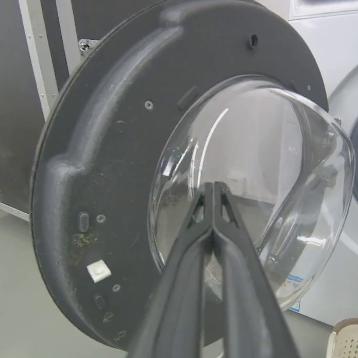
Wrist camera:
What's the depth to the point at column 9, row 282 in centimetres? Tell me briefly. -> Maybe 98.9cm.
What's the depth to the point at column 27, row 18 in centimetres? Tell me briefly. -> Maybe 62.8cm.
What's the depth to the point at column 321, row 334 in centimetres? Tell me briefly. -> Maybe 60.9cm.
